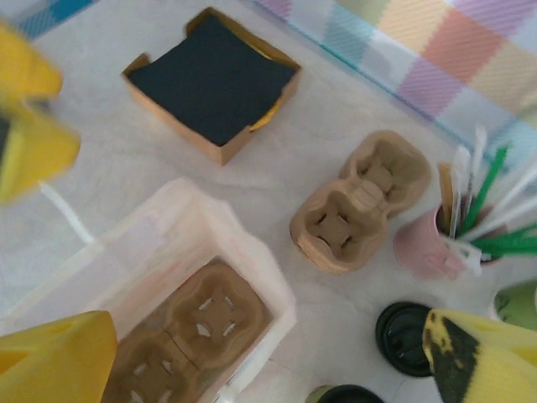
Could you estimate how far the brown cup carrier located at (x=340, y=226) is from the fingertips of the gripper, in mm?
375
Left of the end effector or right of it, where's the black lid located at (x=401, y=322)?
right
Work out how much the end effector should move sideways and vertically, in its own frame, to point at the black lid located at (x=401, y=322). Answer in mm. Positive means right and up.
[176, -257]
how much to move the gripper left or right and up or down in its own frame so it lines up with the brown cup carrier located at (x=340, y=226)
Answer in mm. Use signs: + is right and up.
[101, -157]
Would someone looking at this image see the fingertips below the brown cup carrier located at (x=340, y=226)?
yes
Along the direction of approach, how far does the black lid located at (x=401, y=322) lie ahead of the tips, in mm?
248
